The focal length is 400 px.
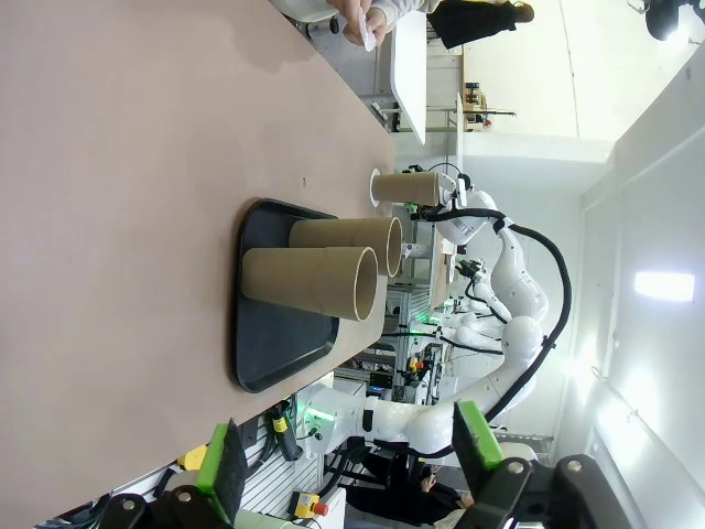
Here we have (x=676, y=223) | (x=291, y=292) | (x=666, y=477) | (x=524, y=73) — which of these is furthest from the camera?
(x=524, y=73)

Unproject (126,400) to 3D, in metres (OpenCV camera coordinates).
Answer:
(-0.216, 0.123, 0.324)

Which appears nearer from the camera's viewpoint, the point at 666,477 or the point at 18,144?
the point at 18,144

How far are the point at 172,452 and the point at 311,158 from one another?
49.0cm

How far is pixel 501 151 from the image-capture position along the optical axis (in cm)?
364.0

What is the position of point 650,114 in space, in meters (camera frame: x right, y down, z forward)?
(2.693, -1.424, 2.708)

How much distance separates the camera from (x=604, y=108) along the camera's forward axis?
128.72 inches

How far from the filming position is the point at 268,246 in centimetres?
54.6

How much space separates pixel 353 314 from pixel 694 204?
3070mm

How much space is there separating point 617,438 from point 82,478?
382.7cm

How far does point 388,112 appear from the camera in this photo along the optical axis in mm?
3625

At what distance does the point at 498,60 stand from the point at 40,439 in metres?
4.489

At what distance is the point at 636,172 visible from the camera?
3.030 m

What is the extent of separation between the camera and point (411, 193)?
3.086 feet

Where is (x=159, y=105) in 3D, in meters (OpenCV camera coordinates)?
(-0.187, -0.159, 0.330)

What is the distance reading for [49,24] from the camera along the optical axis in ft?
0.640

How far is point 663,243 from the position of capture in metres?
2.563

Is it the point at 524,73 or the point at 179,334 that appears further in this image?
the point at 524,73

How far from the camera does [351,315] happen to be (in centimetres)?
43.5

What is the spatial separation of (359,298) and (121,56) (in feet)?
1.239

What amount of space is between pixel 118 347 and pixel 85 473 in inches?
4.91

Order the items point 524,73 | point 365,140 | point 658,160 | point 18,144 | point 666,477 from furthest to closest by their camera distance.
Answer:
1. point 524,73
2. point 658,160
3. point 666,477
4. point 365,140
5. point 18,144

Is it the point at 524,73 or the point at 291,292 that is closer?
the point at 291,292
